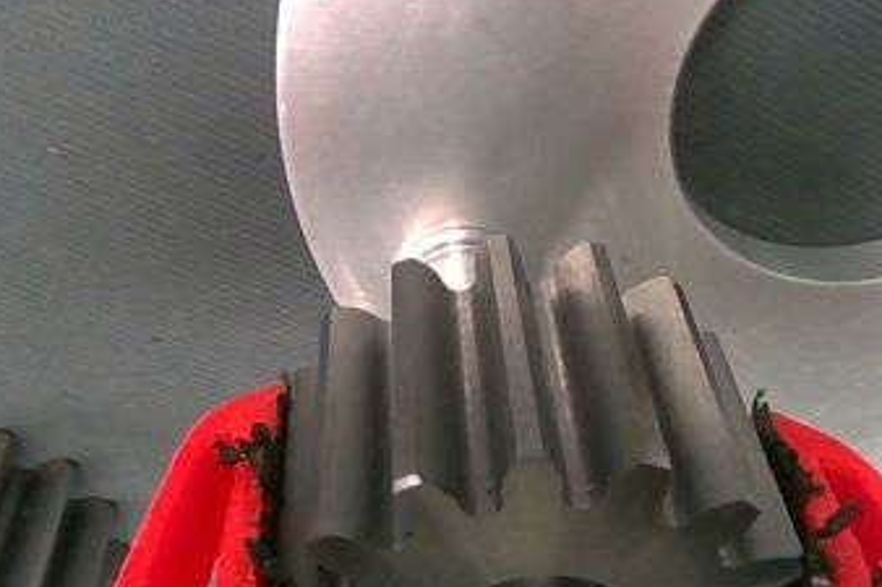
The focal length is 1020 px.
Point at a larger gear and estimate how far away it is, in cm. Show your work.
Location: (538, 536)
Edges: (284, 509), (779, 493)
Apparent span = √((779 - 284)² + (509 - 493)²) = 495 px
True span ≈ 3.9 cm
Depth = focal length · true span / apparent span = 1020 · 3.9 / 495 = 8.0 cm
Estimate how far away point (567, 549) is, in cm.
7.6
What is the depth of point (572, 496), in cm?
7.4
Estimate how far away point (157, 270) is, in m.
0.133
